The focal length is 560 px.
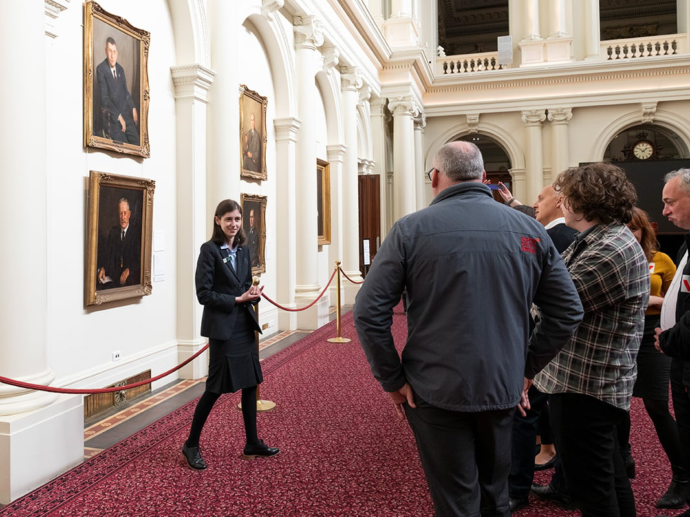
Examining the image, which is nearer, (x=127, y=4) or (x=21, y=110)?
(x=21, y=110)

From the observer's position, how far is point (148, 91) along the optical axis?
226 inches

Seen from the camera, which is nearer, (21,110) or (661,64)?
(21,110)

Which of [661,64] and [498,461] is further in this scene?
[661,64]

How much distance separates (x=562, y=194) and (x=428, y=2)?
18.6 metres

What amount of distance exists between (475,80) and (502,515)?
17780 mm

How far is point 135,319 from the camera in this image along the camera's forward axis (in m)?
5.68

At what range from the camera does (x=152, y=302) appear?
19.6 ft

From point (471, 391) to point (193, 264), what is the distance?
4.97 metres

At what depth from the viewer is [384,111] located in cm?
1601

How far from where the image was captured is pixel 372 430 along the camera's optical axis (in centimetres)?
462

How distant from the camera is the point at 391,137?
17.4 meters

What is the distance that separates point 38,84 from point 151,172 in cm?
234

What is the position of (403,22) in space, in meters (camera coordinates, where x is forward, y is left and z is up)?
(15.11, -1.57, 6.36)

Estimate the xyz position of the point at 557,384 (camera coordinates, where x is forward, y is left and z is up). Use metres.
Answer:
(2.37, -0.90, -0.53)

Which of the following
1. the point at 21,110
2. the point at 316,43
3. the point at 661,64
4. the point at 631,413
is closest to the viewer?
the point at 21,110

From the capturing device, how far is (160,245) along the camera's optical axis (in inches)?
240

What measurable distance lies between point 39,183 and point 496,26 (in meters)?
25.3

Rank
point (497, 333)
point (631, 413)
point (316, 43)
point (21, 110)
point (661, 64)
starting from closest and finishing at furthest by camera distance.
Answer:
point (497, 333) < point (21, 110) < point (631, 413) < point (316, 43) < point (661, 64)

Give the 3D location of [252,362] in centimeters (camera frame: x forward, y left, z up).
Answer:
(395, 65, -74)

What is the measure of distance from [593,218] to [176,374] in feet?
16.4

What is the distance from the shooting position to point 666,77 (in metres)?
16.9

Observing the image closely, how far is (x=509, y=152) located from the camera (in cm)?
1834
